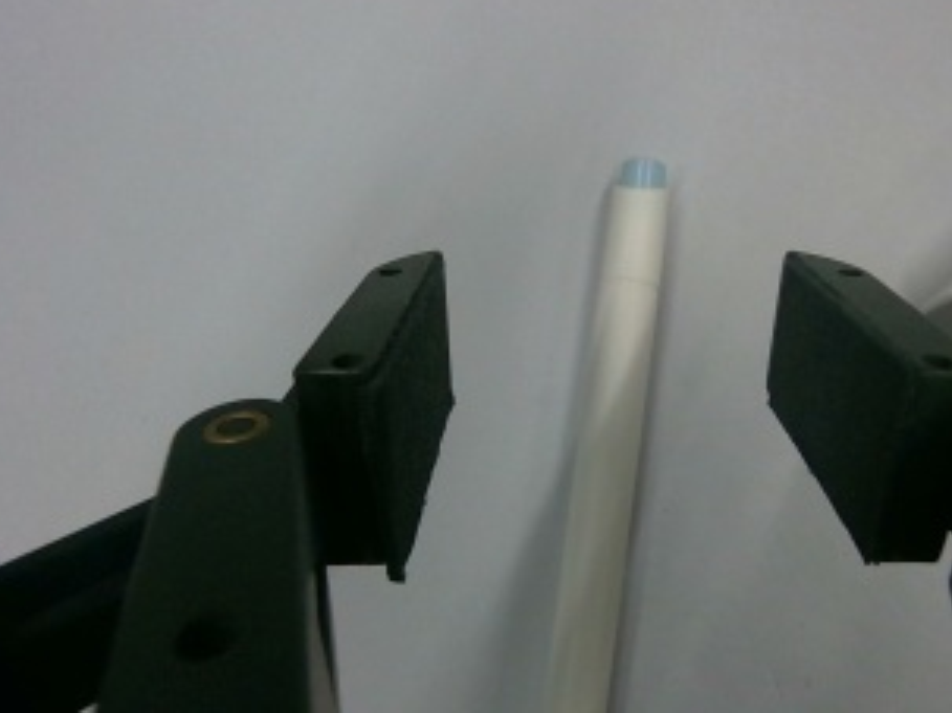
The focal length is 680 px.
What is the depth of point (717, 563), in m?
0.144
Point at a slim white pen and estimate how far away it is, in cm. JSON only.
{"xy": [614, 431], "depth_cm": 14.3}
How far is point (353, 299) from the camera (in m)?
0.093
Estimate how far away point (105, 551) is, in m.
0.067
